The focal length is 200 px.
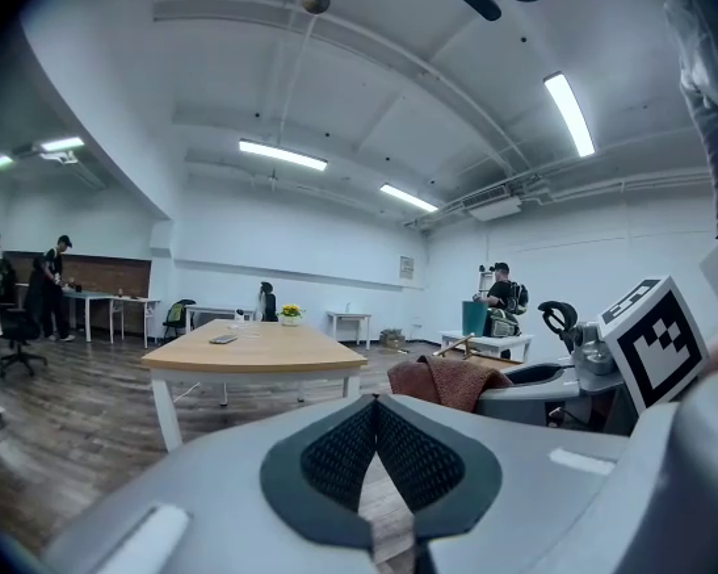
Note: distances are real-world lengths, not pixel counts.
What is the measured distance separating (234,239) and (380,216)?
3.18 metres

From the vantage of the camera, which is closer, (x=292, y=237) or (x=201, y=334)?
(x=201, y=334)

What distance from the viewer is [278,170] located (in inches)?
126.88

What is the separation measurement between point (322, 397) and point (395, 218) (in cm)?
431.2

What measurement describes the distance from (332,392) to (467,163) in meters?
4.03

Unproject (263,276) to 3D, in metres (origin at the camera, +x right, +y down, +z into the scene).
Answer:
(-1.811, -0.211, 3.591)

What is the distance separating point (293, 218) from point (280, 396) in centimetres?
320.3

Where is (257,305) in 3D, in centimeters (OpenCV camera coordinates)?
(-191.0, 32.9, 354.5)

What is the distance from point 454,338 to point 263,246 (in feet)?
11.51

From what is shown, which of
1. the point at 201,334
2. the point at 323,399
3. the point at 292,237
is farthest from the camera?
the point at 292,237

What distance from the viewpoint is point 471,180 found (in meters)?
3.26

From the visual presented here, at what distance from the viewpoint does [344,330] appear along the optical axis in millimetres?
4316

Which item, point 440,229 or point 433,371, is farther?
point 440,229

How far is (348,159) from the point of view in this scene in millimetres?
2874

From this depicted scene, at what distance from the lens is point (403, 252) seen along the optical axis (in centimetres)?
495.7

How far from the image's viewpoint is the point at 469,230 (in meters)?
4.09

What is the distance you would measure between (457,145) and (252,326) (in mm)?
3584

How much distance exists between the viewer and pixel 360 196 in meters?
3.92

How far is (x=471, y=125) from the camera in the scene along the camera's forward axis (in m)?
1.97

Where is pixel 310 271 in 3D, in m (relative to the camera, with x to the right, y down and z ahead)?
(-0.977, -0.321, 3.949)

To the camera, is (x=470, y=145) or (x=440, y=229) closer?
(x=470, y=145)

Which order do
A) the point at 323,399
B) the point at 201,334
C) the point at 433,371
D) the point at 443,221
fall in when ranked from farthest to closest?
the point at 443,221, the point at 323,399, the point at 201,334, the point at 433,371

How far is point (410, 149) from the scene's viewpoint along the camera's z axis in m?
2.81
